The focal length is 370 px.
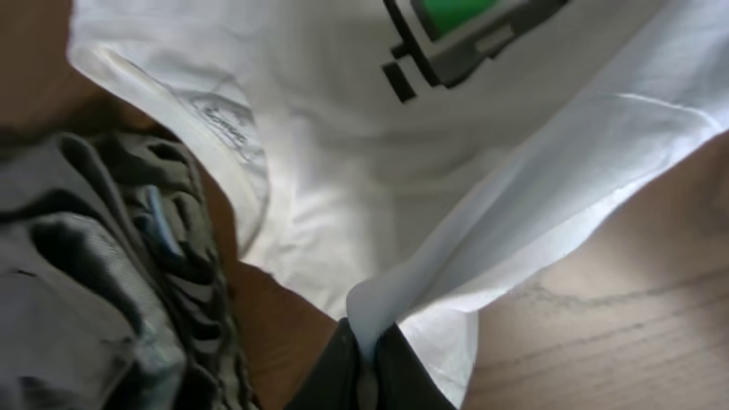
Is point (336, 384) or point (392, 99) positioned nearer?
point (336, 384)

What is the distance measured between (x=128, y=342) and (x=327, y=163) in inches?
6.76

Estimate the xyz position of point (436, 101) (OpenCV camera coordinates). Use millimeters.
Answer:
(39, -58, 209)

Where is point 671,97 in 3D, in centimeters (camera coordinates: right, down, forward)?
(14.7, -5.2, 17.7)

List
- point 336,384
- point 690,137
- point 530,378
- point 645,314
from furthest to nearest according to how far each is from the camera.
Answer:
point 530,378 > point 645,314 > point 690,137 > point 336,384

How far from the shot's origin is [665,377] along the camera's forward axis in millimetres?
218

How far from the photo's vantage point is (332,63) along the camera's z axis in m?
0.217

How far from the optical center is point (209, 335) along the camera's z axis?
0.797 ft

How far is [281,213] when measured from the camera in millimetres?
242

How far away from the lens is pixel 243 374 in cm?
28.2

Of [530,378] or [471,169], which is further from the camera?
[530,378]

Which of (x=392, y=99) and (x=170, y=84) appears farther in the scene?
(x=170, y=84)

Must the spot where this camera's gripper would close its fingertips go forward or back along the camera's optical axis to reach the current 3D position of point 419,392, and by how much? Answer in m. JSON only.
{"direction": "back", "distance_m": 0.037}

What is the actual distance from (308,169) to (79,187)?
132 millimetres

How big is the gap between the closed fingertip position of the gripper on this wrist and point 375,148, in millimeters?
145

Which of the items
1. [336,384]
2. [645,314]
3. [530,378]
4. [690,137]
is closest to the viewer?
[336,384]

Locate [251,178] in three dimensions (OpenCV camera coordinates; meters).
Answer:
(-0.077, -0.018, 0.244)

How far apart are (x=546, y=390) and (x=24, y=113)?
1.389 ft

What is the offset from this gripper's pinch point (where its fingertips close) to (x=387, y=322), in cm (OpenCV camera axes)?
(0.6, -0.6, -0.9)

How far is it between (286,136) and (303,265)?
87 millimetres

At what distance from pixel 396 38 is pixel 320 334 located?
7.94 inches

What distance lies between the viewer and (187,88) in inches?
9.42

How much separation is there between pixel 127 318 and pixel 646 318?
1.025 ft

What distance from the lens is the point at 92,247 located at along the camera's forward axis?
218 mm

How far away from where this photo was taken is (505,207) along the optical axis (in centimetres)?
17.4

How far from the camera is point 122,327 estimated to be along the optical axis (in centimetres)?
22.7

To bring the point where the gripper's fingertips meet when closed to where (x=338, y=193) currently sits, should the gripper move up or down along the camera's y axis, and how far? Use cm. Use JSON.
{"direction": "up", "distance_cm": 4.1}
